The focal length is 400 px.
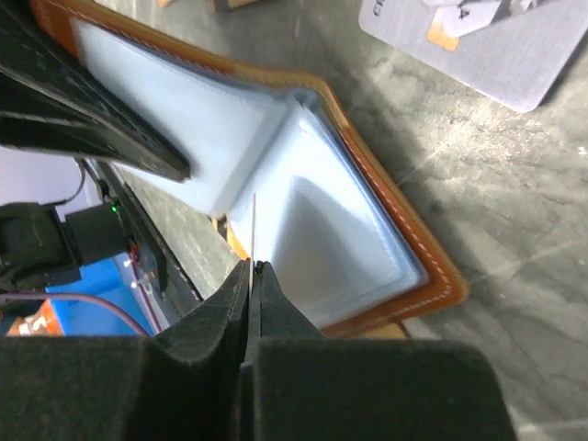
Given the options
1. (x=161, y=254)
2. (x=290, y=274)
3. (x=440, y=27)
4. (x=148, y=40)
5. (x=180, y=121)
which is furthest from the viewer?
(x=161, y=254)

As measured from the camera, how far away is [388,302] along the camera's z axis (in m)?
0.132

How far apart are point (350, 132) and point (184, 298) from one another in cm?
30.1

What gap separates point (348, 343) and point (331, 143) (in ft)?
0.311

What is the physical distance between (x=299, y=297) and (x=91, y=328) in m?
0.530

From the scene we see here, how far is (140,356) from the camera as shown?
32mm

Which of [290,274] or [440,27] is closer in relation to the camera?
[440,27]

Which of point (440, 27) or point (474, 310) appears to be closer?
point (440, 27)

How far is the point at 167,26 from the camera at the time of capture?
0.221m

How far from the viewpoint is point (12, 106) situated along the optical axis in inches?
5.25

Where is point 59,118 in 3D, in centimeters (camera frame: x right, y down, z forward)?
(-8.5, -3.7, 13.8)

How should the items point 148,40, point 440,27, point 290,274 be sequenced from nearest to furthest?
point 440,27 < point 148,40 < point 290,274

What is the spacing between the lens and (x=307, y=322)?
3.40 inches

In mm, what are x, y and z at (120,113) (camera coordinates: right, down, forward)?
(-60, -37, 133)

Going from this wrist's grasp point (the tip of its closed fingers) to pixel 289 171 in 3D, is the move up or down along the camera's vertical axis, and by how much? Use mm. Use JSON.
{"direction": "up", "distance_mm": 35}

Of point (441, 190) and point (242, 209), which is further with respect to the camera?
point (242, 209)

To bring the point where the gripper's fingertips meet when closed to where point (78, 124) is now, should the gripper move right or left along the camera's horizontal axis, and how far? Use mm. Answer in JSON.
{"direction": "left", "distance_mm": 63}

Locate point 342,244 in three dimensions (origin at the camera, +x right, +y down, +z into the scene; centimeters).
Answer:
(1.6, 0.8, 13.7)

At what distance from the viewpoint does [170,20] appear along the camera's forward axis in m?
0.217

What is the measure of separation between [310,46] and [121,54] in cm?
6.1

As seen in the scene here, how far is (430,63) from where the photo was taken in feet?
0.329

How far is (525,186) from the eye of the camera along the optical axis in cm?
9.5

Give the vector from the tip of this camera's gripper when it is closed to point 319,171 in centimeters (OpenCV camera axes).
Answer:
(2.3, -3.4, -1.9)

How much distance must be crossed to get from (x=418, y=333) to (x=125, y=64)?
0.424 feet

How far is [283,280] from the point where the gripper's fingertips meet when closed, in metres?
0.029

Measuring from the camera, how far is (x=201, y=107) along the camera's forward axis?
12.7 cm
